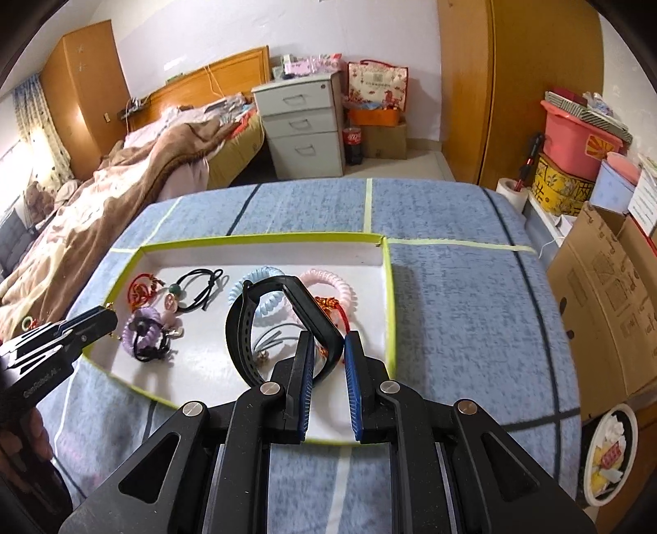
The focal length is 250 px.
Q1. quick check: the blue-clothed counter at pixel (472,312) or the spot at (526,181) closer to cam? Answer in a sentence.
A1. I'd say the blue-clothed counter at pixel (472,312).

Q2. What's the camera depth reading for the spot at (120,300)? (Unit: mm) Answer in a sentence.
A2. It's about 209 mm away.

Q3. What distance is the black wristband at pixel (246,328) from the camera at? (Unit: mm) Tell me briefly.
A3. Close to 130 mm.

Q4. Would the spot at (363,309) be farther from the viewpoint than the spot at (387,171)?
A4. no

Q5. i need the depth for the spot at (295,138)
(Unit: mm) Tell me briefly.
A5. Somewhere near 1159 mm.

